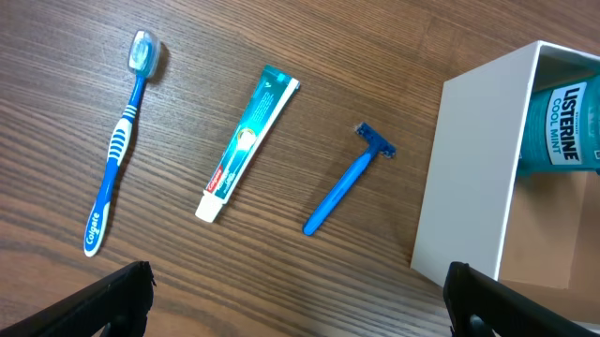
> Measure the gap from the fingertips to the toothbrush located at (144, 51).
approximately 22.3 cm
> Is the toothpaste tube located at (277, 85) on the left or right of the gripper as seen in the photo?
left
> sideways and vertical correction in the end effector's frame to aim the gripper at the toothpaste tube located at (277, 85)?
1.9 cm to the left, 2.2 cm up
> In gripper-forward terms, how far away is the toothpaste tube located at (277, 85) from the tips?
approximately 19.7 cm
